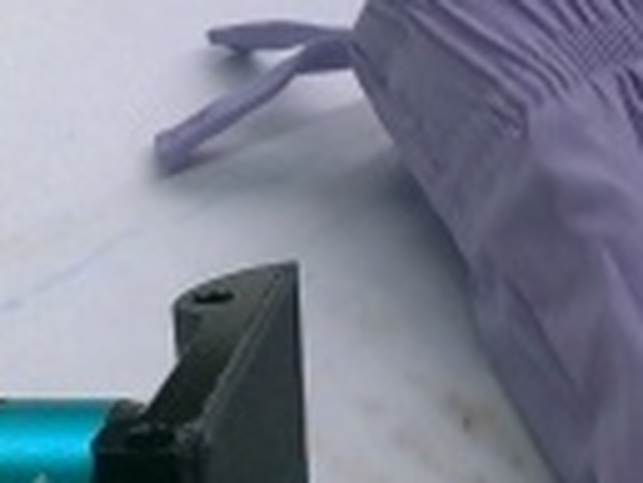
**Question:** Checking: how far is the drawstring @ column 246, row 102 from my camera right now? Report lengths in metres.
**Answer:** 0.205 metres.

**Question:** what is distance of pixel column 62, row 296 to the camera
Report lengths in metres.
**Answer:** 0.176 metres.

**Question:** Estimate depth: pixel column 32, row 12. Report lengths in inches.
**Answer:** 8.9 inches.

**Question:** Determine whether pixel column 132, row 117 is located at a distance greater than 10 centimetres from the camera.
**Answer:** Yes.

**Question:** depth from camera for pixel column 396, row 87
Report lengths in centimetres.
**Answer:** 19.3 centimetres.

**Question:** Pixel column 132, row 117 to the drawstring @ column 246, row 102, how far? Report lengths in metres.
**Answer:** 0.021 metres.

